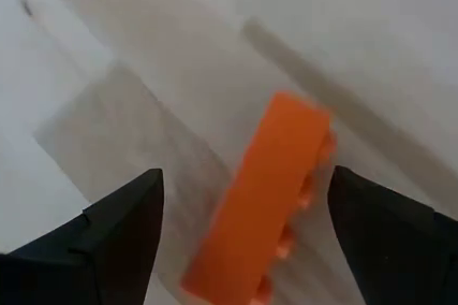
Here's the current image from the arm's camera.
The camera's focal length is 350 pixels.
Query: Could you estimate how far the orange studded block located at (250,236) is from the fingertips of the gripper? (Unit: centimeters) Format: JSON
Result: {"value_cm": 1.5}
